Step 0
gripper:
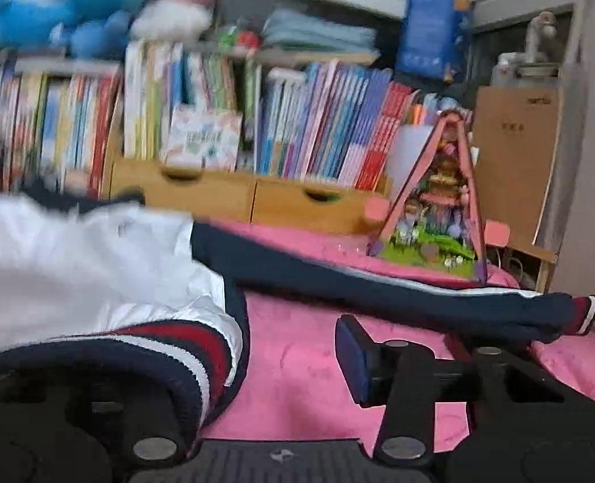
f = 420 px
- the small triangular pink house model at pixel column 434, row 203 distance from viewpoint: 572 millimeters
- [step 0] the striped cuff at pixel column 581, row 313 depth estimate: 401 millimeters
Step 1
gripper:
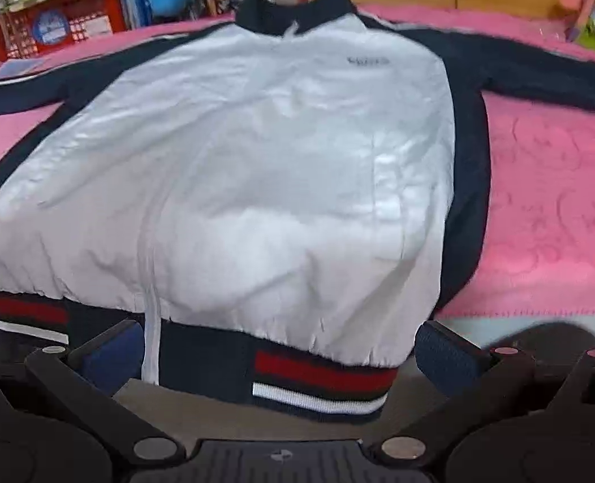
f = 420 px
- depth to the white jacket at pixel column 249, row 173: 275 millimeters
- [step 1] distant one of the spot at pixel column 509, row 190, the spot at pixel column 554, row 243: The spot at pixel column 509, row 190
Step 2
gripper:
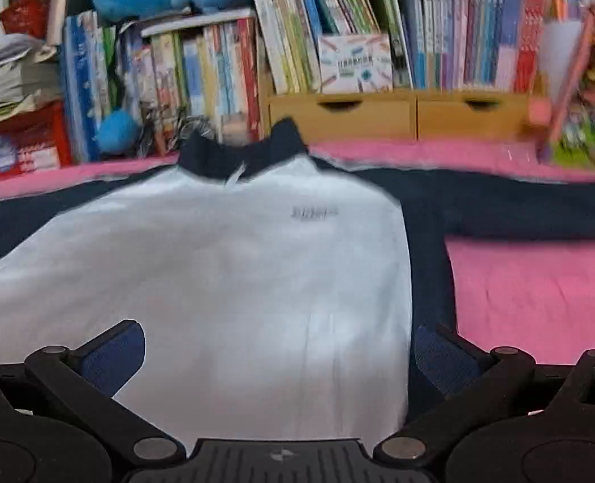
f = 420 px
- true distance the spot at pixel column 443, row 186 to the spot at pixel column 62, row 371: 399 millimeters
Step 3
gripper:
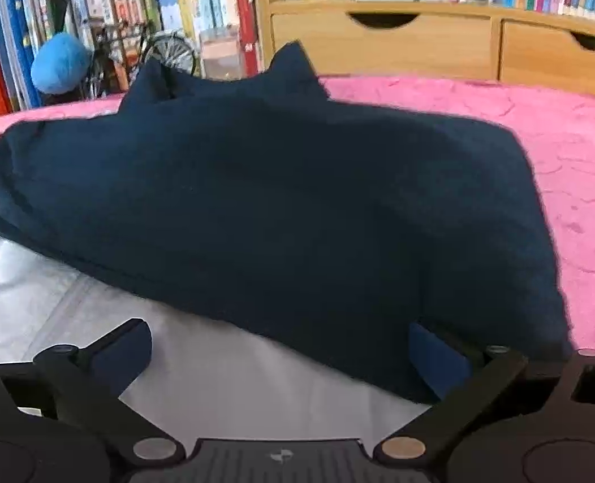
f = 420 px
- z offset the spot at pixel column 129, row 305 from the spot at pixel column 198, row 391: 30 millimeters
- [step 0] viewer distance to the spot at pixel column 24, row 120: 587 millimeters
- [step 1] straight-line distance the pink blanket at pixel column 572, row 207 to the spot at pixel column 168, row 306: 275 millimeters
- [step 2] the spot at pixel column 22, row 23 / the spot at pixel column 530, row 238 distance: 856 millimeters
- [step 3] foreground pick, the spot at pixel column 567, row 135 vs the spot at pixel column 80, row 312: The spot at pixel column 80, row 312
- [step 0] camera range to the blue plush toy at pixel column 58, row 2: 557 millimeters
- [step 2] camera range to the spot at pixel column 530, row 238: 318 millimeters
